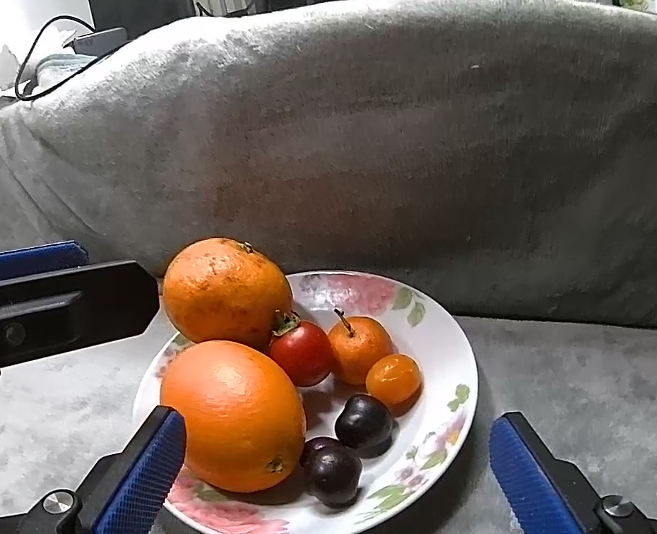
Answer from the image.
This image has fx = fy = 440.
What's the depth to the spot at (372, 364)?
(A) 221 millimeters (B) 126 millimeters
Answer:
A
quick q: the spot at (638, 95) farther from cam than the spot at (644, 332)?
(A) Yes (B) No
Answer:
B
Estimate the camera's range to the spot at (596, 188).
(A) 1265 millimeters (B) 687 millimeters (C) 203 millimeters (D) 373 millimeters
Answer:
C
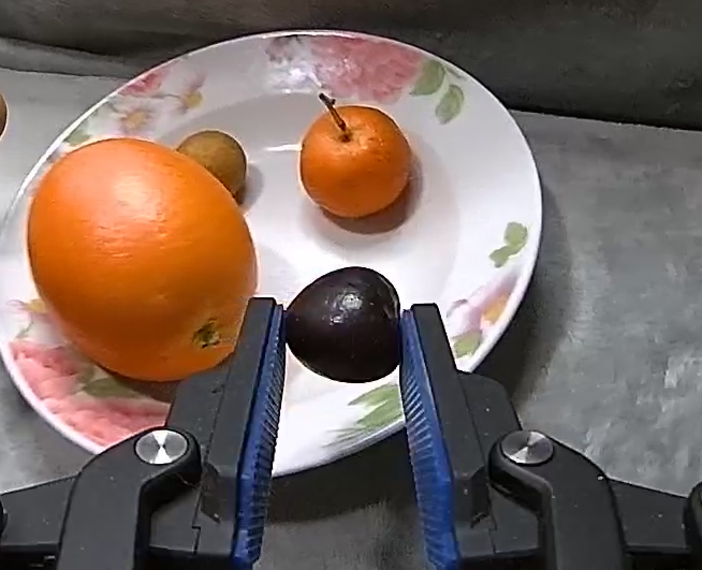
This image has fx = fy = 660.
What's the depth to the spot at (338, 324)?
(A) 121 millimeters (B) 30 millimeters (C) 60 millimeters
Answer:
A
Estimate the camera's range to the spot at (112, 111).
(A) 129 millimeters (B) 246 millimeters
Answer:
B
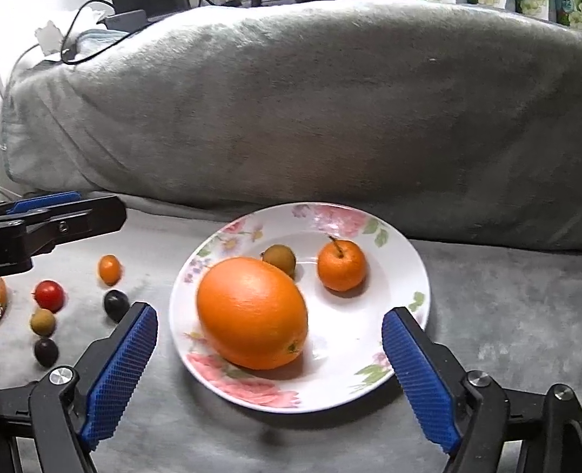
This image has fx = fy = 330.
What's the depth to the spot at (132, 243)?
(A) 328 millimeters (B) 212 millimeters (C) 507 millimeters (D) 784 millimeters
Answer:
A
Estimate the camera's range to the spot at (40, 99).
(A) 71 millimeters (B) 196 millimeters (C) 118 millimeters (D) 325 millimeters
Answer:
D
